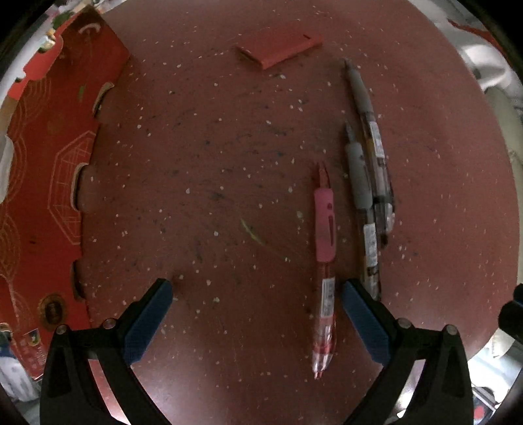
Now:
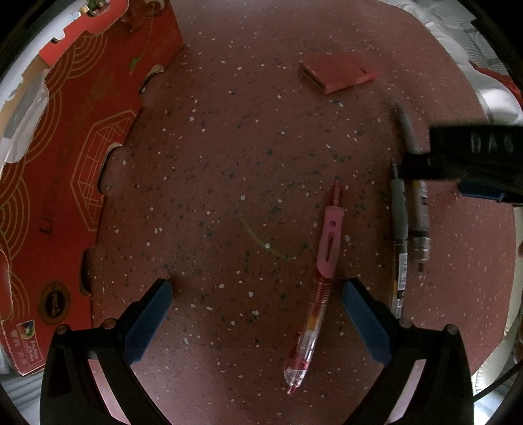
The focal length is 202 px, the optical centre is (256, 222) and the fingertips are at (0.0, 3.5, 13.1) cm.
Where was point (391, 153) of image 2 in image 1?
[345, 116]
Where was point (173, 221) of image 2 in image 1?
[146, 224]
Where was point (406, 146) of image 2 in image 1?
[356, 106]
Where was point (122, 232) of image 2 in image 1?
[99, 241]
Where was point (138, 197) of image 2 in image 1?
[109, 208]
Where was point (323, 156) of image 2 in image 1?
[263, 134]
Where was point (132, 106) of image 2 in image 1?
[89, 127]
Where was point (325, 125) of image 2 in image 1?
[265, 101]
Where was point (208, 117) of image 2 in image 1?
[152, 121]
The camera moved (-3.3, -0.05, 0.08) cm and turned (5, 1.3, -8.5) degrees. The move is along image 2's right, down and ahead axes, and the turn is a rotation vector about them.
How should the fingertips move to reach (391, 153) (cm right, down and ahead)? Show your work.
Match in image 1: (345, 116)
Lens distortion: too large to triangulate
Depth ≈ 11.6 cm
Right of the camera ≈ 9.8 cm
Down from the camera ≈ -5.0 cm
From the fingertips = (right, down, depth) - fingertips = (9.8, -5.0, 11.6) - (0.0, 3.5, 13.1) = (9.8, -8.5, -1.5) cm
Would closing now pinch that exact spot? no
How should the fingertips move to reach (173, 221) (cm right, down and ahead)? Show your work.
Match in image 1: (146, 224)
Lens distortion: too large to triangulate
Depth ≈ 11.3 cm
Right of the camera ≈ -5.0 cm
Down from the camera ≈ 0.0 cm
From the fingertips = (right, down, depth) - fingertips = (-5.0, 0.0, 11.3) - (0.0, 3.5, 13.1) = (-5.0, -3.5, -1.8) cm
Would closing now pinch that exact spot? no
